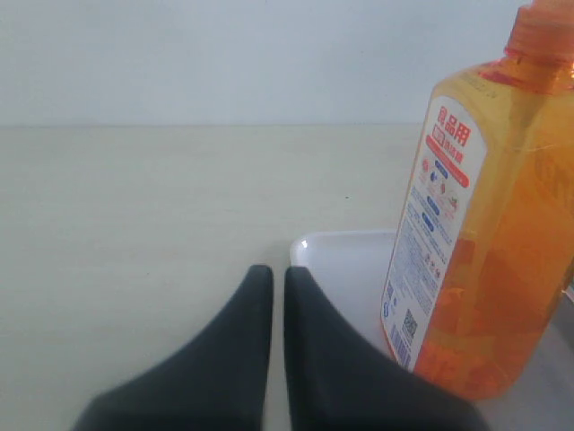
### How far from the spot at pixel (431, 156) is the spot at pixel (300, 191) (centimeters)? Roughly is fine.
27

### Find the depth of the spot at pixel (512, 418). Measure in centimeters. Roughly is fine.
29

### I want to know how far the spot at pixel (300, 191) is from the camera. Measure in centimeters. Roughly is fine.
52

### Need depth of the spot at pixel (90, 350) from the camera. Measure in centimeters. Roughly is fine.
32

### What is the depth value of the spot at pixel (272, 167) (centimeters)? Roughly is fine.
57

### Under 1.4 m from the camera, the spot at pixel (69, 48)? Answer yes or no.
Yes

